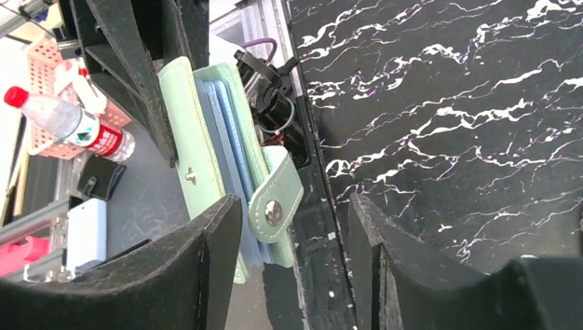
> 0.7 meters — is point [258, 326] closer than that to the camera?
Yep.
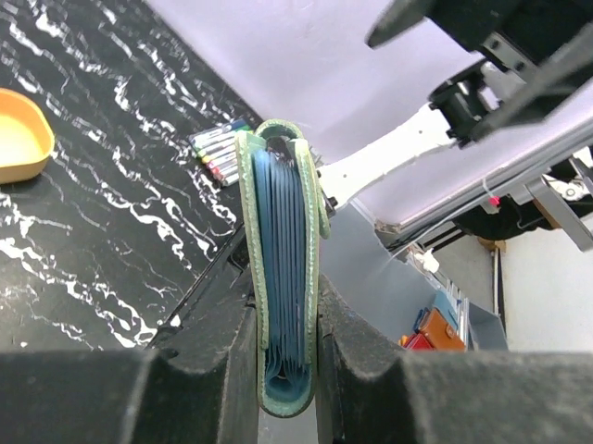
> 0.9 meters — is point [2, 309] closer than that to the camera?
Yep.
